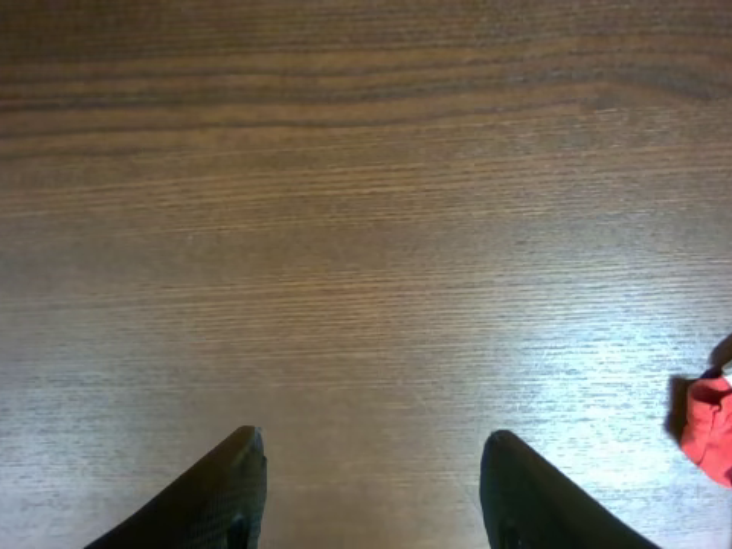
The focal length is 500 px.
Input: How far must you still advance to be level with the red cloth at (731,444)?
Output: 105 mm
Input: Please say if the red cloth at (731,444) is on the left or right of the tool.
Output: right
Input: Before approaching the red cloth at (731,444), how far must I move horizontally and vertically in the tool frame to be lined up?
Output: right 168 mm, down 98 mm
